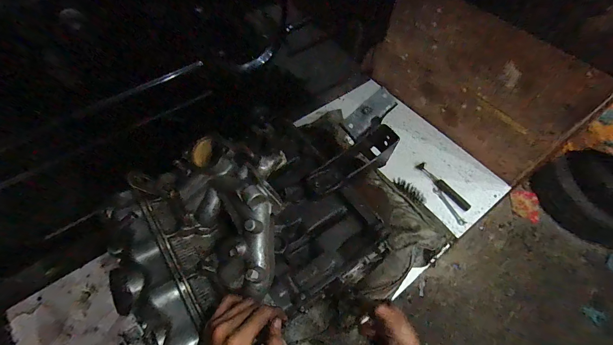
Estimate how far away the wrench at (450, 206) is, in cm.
78.7
